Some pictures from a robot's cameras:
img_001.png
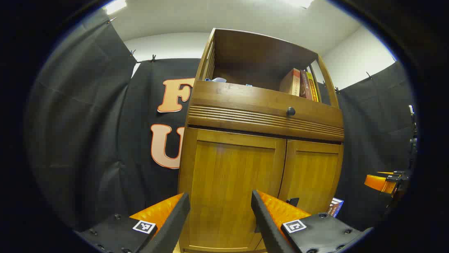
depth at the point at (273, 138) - 34.0 cm.
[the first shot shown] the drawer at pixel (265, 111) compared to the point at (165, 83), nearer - The drawer at pixel (265, 111).
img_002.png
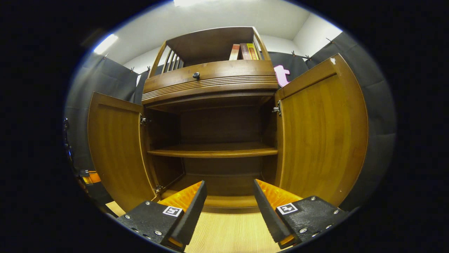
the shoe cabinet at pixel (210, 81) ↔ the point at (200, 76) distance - 5.0 cm.
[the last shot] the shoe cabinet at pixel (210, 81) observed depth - 35.7 cm.
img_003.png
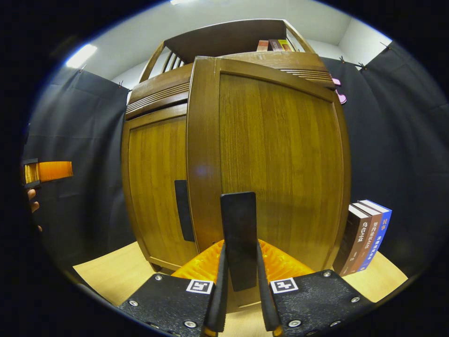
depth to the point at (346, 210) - 21.1 cm.
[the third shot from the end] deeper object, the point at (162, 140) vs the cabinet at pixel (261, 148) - The point at (162, 140).
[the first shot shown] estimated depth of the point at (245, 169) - 32.1 cm.
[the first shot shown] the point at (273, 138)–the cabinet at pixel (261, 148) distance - 4.8 cm.
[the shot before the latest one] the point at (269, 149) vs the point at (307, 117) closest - The point at (307, 117).
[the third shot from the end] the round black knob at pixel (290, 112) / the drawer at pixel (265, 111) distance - 7.6 cm.
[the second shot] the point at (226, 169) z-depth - 73.3 cm.
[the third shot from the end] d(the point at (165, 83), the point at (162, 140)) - 49.7 cm.
